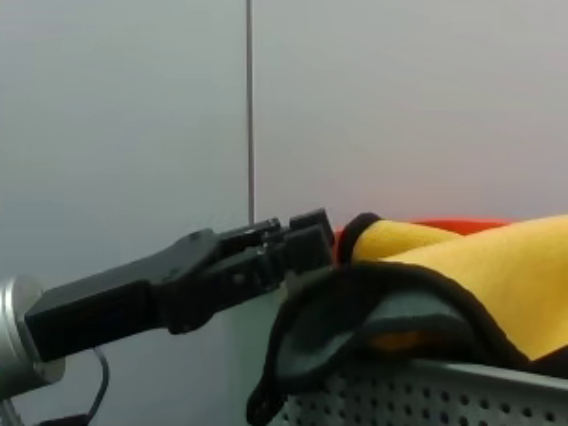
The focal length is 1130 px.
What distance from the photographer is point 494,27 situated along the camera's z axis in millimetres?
804

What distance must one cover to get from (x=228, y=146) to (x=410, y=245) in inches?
6.69

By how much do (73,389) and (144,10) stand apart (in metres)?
0.270

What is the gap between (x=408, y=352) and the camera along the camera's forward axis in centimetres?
54.0

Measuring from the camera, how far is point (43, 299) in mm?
556

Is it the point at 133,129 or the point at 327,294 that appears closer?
the point at 327,294

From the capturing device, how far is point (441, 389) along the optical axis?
1.738 ft

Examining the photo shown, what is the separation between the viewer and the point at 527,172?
826mm

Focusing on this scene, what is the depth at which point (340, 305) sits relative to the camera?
0.548 meters

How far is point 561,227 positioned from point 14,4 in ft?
1.234

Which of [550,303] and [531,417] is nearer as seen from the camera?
[531,417]

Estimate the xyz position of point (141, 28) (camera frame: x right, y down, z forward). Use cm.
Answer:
(-9.5, -12.3, 75.3)

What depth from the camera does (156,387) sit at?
2.622 ft

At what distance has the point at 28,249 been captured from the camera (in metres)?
0.761

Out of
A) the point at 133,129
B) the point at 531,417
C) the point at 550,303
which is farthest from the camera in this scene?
the point at 133,129

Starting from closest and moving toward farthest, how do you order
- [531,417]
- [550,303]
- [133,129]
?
[531,417], [550,303], [133,129]

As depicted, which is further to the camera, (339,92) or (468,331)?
(339,92)

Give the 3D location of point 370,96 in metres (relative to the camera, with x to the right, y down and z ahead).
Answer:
(0.060, -0.081, 0.791)

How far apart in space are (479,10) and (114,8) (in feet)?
0.823

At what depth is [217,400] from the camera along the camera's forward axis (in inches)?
31.82

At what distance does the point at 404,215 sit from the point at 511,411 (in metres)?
0.314

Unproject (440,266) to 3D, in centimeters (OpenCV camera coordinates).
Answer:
(8.0, 2.8, 58.9)

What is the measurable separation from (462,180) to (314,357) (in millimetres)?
299
